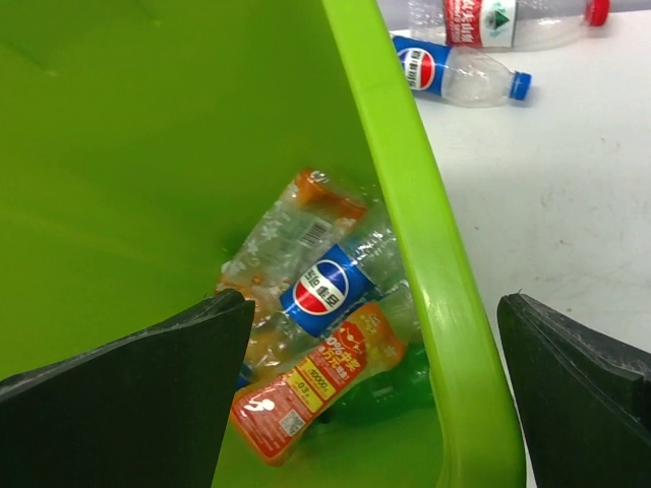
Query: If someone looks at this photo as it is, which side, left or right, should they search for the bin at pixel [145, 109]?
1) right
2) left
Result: 2)
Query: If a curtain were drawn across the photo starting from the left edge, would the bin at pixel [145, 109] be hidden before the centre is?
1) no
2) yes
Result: 2)
